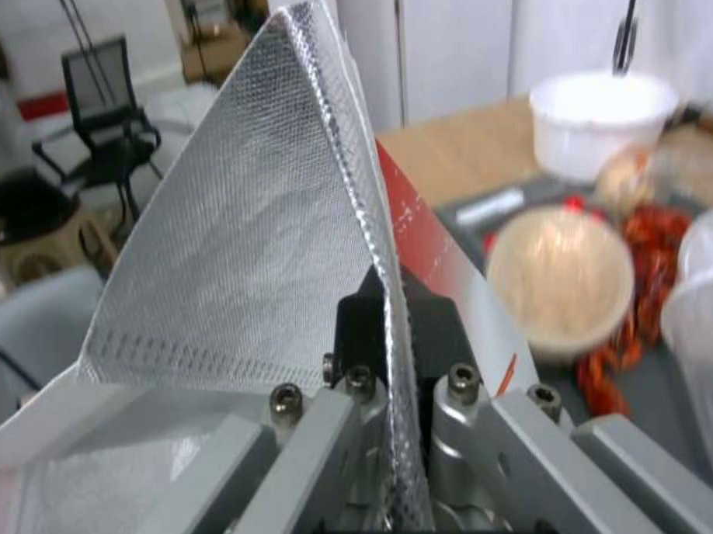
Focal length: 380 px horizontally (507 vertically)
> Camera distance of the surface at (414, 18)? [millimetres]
approx. 1261 millimetres
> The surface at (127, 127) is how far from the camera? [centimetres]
approx. 219.3 centimetres
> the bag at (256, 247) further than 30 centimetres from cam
nope
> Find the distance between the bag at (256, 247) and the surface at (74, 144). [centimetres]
approx. 268.3 centimetres
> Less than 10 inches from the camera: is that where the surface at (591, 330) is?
nope
